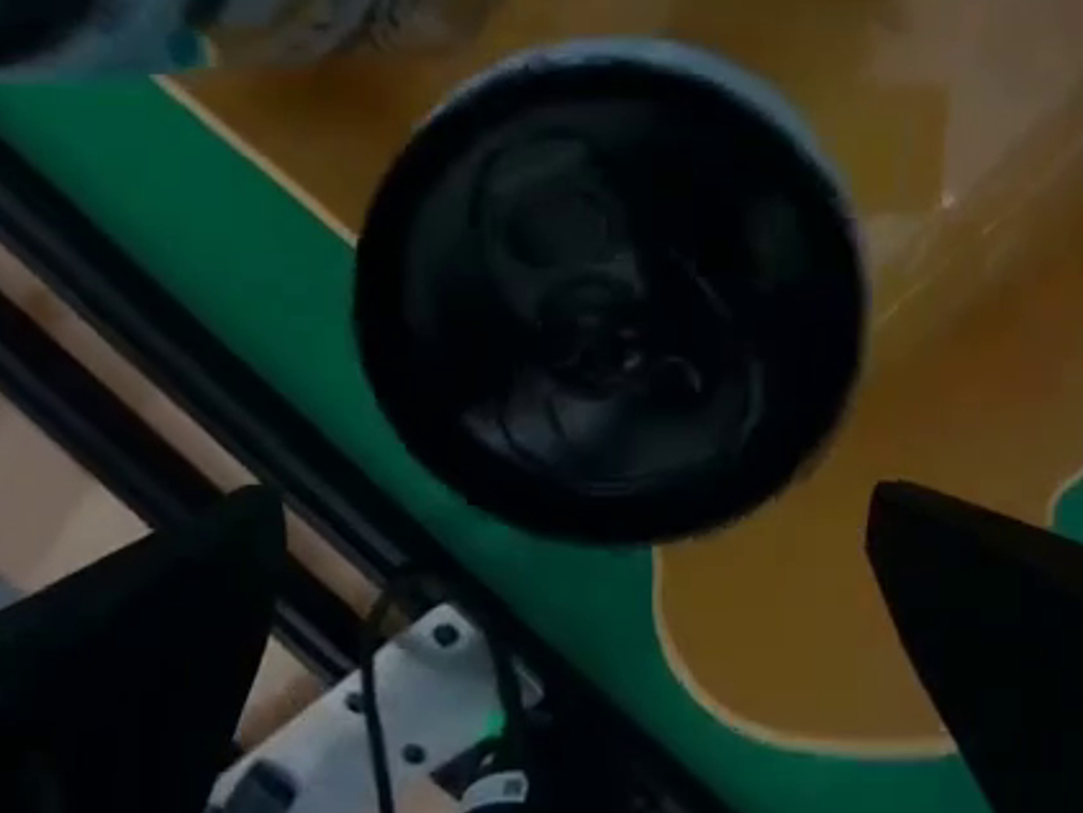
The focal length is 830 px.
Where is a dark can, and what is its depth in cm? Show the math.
Location: (614, 291)
Edges: (610, 42), (610, 542)
Span in the image = 542 - 42 = 500 px
True span: about 5.3 cm
Depth = focal length * true span / span in the image = 830 * 5.3 / 500 = 8.8 cm
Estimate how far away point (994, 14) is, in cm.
19.5
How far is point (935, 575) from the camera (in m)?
0.092
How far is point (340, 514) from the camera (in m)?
0.281
